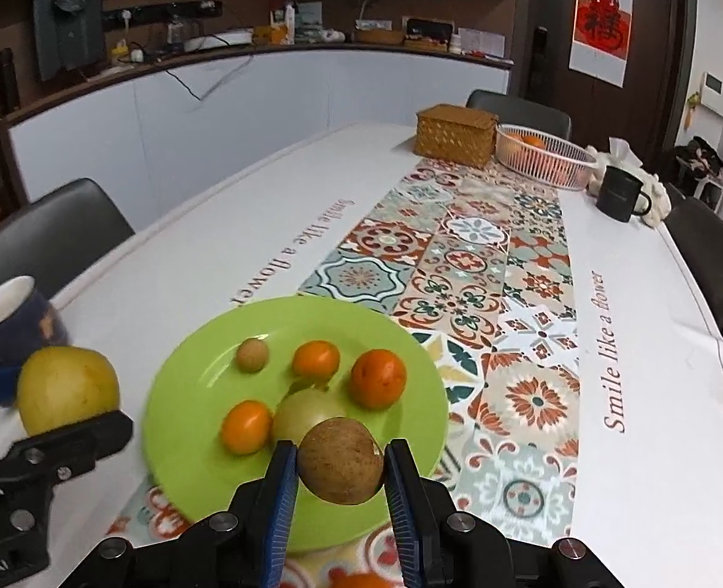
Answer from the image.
Q1. I want to know how far the spot at (424, 74) is from the camera. In centimetres, please. Number only.
A1. 159.6

Q2. What is the Euclidean distance between the spot at (286, 175) and the spot at (394, 87)? In centimetres, please. Number only.
A2. 135.0

Q3. Distance of the spot at (394, 87) from the lens? In centimetres, please. Number only.
A3. 168.9

Q4. The spot at (286, 175) nearer to the lens than the spot at (316, 250)?
A4. no

Q5. Can you measure the spot at (424, 74) to the spot at (186, 558)? In centimetres, please. Number only.
A5. 193.7

Q6. From where this photo was taken, how far away is the spot at (449, 399)? In centimetres, please. Number only.
A6. 28.3

Q7. Depth estimate for the spot at (186, 558), please. In centimetres, please. Number only.
A7. 5.2

